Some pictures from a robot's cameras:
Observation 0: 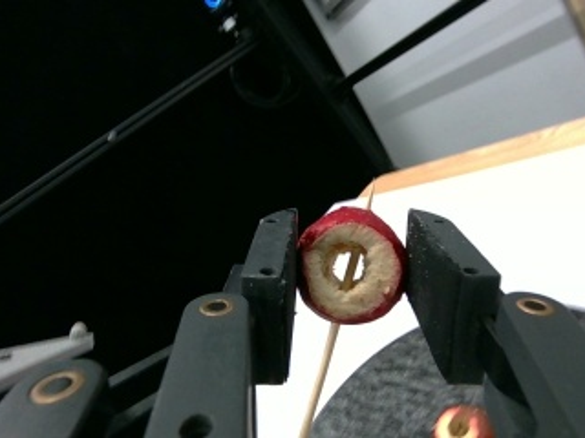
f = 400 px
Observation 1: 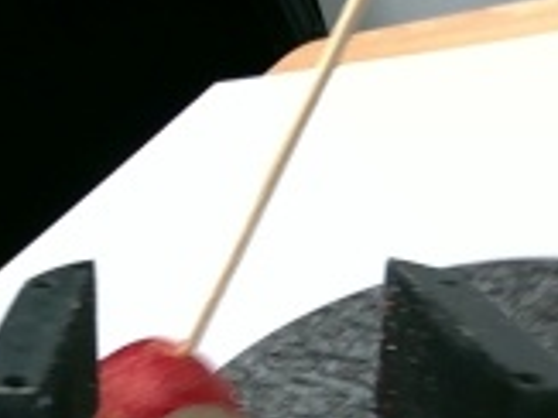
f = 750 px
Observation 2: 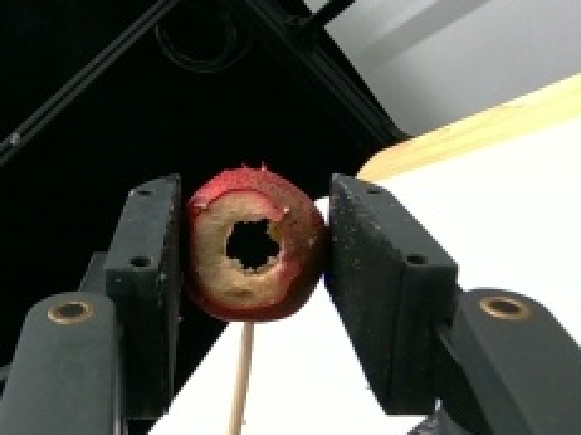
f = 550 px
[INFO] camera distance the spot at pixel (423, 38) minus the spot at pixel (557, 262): 150 centimeters.
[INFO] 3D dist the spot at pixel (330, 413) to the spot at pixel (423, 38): 166 centimeters.
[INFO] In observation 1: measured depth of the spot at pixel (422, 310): 9 centimeters.
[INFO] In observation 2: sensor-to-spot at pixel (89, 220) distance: 131 centimeters.
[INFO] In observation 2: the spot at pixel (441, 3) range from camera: 169 centimeters.
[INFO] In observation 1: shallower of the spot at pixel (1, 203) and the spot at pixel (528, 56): The spot at pixel (528, 56).
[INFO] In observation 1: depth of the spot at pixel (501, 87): 40 centimeters.
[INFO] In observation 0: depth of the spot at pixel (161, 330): 129 centimeters.
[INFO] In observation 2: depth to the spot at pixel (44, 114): 126 centimeters.
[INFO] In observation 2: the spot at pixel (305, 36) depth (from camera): 156 centimeters.
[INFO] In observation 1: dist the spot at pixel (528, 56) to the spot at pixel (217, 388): 34 centimeters.
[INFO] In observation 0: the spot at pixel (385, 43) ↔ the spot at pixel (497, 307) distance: 177 centimeters.
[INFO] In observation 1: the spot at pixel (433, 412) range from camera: 9 centimeters.
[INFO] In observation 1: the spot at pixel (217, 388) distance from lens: 12 centimeters.
